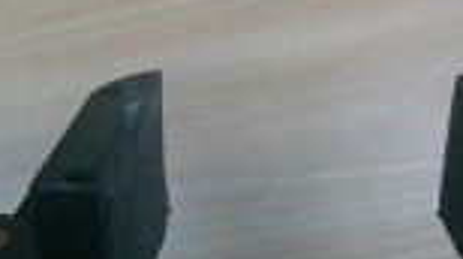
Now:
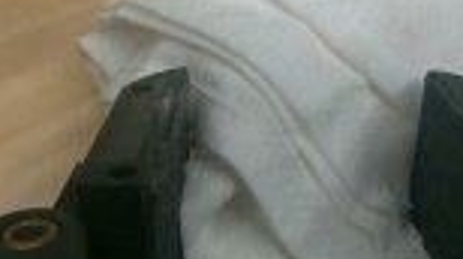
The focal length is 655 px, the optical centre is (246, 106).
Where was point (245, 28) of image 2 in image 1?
out of view
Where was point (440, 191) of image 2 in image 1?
on the gripper
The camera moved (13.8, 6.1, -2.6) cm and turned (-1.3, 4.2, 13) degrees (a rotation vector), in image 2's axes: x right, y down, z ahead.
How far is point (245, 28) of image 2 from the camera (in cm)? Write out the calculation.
Same point in image 1: out of view, so can't triangulate
Depth by eye ~ 12.5 cm
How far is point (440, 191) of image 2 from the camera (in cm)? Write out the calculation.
Same point in image 1: it moves with the camera, so can't triangulate
Depth by eye ~ 9.7 cm
